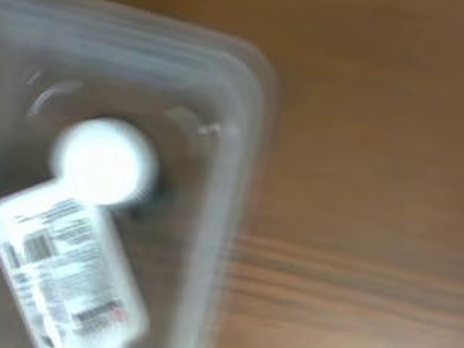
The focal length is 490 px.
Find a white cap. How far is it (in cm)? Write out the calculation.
Position in the image: (102, 152)
Edge pixels: (76, 193), (137, 129)
Size in the image = sqrt((137 - 76)^2 + (193 - 129)^2) = 88 px
Actual size ≈ 3.0 cm
Distance = focal length * actual size / size in the image = 490 * 3.0 / 88 = 16.7 cm
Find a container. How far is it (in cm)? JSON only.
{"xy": [36, 59], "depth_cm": 27.4}
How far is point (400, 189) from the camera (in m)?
0.28
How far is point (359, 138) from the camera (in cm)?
28.0
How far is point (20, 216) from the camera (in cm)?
25.0
